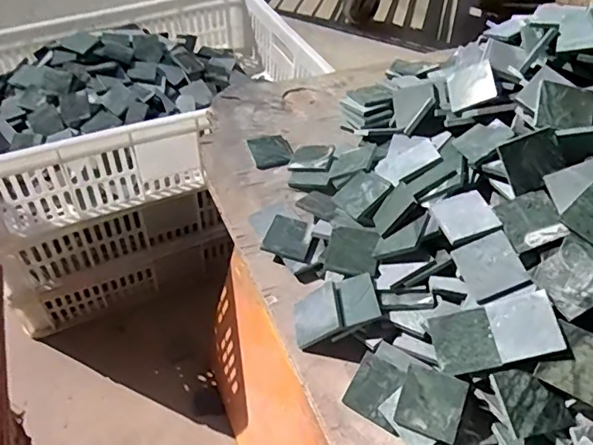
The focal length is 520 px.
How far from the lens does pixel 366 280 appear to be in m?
0.50

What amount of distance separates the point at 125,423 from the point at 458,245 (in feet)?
2.36

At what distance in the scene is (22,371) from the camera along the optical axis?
92.4 centimetres

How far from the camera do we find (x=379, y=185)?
0.57m

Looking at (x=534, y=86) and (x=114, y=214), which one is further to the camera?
(x=114, y=214)

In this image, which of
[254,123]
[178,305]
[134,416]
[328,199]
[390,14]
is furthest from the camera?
[390,14]

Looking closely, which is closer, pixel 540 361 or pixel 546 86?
pixel 540 361

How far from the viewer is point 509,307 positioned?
435 millimetres

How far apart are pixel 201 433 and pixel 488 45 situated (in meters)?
0.77

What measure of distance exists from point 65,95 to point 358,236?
56.3cm

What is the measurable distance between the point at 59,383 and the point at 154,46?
62.0 cm

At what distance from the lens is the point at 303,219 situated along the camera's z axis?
60.3 centimetres

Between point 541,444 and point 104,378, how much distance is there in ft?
2.54

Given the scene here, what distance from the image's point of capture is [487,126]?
52.4cm

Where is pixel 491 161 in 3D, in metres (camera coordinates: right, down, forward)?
(0.189, -0.059, 0.501)

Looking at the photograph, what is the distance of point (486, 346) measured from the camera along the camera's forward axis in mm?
433

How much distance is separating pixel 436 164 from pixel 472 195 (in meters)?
0.05

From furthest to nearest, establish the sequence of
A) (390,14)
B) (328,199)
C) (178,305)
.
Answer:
(390,14) → (178,305) → (328,199)

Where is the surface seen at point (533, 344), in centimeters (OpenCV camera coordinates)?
(18.8, 9.6, 41.3)

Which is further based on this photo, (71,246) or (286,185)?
(71,246)

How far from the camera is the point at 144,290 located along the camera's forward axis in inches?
40.43

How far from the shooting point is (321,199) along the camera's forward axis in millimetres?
592

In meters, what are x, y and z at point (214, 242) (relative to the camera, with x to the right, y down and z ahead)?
(-0.161, 0.039, 1.031)
